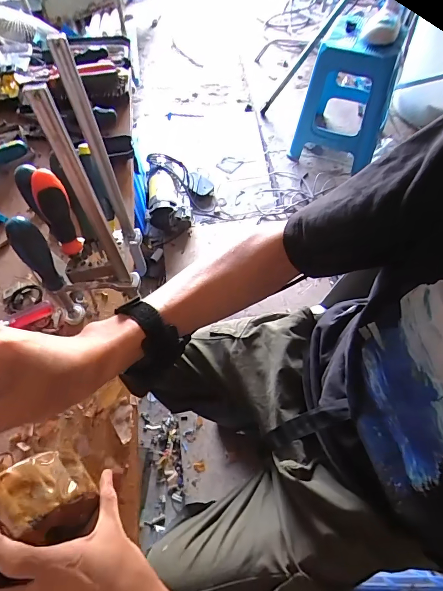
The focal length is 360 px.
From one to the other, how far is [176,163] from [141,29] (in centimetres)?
125.9

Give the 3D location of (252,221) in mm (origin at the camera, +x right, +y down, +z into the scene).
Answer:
(128, -309, 1485)

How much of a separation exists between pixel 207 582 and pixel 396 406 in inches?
14.97

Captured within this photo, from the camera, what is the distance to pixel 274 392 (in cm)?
57.9

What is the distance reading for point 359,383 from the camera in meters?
0.437

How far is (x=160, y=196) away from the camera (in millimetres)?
1427

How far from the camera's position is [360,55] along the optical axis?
1.218m

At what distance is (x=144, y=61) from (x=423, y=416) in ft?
8.129

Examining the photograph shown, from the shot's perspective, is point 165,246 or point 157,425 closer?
point 157,425

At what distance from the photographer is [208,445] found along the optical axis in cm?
109.0

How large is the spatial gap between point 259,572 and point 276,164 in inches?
59.58

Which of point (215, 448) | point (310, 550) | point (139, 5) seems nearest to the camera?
point (310, 550)

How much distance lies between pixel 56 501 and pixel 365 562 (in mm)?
430

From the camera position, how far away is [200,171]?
1.621 meters

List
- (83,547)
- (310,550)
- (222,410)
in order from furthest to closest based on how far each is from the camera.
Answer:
(222,410) → (310,550) → (83,547)

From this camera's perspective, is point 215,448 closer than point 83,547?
No

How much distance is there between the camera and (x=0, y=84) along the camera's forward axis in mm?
743

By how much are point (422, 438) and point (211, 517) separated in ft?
1.251

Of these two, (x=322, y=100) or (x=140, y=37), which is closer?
(x=322, y=100)

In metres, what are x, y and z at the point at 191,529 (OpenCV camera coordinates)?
(-0.047, 0.370, 0.565)

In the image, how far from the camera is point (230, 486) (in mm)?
1020

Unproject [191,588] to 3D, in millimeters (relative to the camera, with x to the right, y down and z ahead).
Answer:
(-43, 414, 503)

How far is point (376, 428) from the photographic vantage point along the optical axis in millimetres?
415
